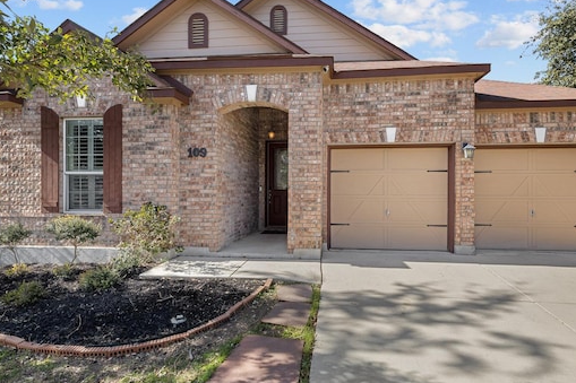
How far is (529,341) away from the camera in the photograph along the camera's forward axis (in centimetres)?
312

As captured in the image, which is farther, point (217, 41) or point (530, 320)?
point (217, 41)

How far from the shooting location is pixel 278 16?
9.35 metres

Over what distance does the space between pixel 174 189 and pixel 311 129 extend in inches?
116

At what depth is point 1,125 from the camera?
6.89 metres

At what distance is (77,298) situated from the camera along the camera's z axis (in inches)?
175

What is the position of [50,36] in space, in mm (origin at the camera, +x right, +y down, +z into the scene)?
(-2494, -1633, 3562)

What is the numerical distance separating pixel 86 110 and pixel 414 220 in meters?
7.17

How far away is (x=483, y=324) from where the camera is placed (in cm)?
351

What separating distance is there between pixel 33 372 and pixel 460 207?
7013 mm

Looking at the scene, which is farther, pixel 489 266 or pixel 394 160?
pixel 394 160

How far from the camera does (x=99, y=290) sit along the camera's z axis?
4.70 metres

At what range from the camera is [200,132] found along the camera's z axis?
6.65m

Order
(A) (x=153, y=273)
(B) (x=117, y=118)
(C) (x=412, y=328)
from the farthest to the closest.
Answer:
(B) (x=117, y=118) > (A) (x=153, y=273) > (C) (x=412, y=328)

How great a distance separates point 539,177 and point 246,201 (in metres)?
6.95

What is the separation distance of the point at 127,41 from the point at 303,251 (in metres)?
6.31

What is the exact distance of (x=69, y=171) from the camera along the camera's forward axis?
675 centimetres

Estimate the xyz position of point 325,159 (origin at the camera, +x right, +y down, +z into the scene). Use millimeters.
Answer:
(840, -706, 7230)

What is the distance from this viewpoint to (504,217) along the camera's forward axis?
729 centimetres

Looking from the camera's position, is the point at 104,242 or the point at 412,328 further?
the point at 104,242

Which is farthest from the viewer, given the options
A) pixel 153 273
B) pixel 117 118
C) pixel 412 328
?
pixel 117 118

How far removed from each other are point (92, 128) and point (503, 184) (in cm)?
893

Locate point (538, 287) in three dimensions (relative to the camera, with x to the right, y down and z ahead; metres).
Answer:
(3.70, 1.42, 4.67)
